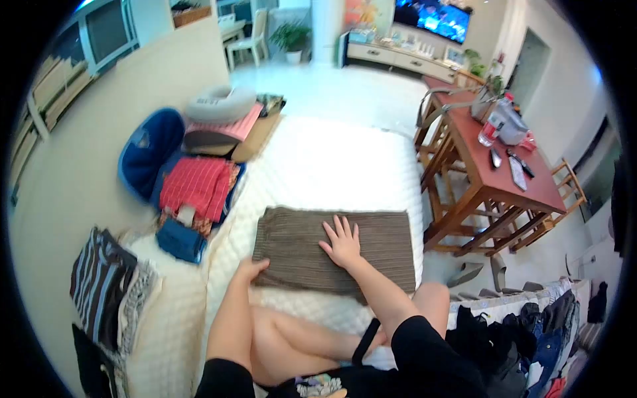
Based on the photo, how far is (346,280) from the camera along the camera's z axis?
21.54 inches

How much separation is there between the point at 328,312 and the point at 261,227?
0.318 meters

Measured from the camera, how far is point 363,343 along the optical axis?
46.6 centimetres

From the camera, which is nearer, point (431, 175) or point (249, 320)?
point (249, 320)

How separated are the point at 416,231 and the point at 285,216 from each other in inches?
16.80

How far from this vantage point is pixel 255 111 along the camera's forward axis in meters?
0.730

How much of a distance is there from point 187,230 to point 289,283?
347 millimetres

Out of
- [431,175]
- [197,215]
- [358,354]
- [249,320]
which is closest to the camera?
[249,320]

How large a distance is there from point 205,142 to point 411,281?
101.2 cm

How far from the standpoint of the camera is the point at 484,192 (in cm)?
50.2

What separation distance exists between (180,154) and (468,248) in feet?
4.844

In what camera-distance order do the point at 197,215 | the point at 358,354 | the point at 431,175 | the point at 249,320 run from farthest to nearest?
the point at 431,175 → the point at 197,215 → the point at 358,354 → the point at 249,320

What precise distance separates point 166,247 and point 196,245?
0.334ft

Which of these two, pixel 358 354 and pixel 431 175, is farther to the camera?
pixel 431 175

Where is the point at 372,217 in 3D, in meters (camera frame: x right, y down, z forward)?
(0.172, 0.036, 0.617)

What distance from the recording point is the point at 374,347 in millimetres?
446

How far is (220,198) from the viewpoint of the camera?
1.836ft

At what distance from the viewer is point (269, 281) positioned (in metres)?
0.529

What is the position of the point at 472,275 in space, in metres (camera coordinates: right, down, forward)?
(0.873, 0.392, 0.851)

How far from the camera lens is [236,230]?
0.600 m

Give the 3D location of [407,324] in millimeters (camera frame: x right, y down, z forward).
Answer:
(169, 224, 310)

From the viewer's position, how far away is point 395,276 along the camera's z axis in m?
0.548

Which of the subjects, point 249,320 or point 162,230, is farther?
point 162,230
